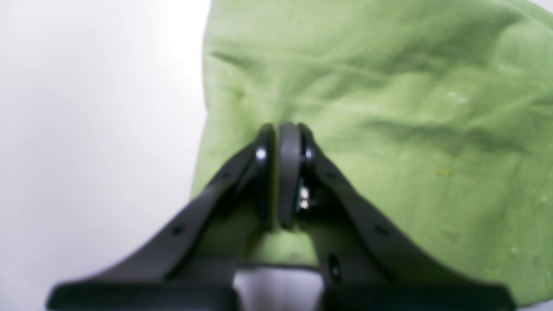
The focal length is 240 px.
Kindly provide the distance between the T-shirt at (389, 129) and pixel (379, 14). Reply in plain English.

Approximately 59 mm.

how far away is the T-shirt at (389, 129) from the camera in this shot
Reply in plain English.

Roughly 124 mm.

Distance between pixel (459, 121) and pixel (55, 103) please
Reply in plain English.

About 208 mm, straight-line.

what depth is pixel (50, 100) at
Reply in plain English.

Roughly 116 mm from the viewpoint.

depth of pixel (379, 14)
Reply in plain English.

Its depth is about 119 mm.

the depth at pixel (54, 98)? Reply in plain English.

It's roughly 116 mm from the lens.

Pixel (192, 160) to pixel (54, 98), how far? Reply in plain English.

I get 76 mm.

